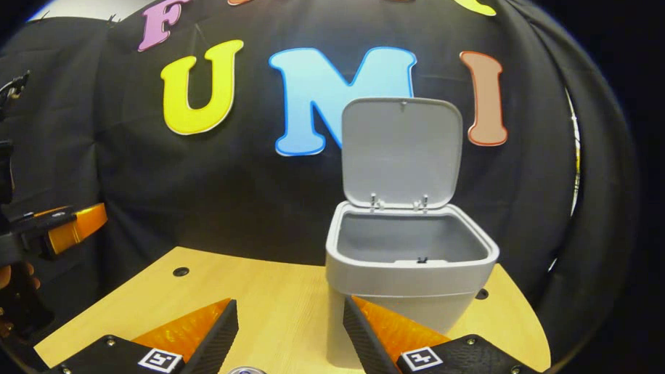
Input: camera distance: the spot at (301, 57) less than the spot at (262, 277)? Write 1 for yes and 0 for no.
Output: 1
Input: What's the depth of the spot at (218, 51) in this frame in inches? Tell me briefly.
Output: 18.6in or so.
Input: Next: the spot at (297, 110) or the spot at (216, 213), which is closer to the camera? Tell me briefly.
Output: The spot at (297, 110) is nearer the lens.
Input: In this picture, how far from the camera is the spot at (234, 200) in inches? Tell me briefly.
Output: The depth is 22.8in.
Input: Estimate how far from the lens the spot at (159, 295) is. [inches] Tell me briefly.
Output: 16.3in, roughly.
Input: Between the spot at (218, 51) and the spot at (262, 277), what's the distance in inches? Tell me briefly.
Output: 28.4in or so.
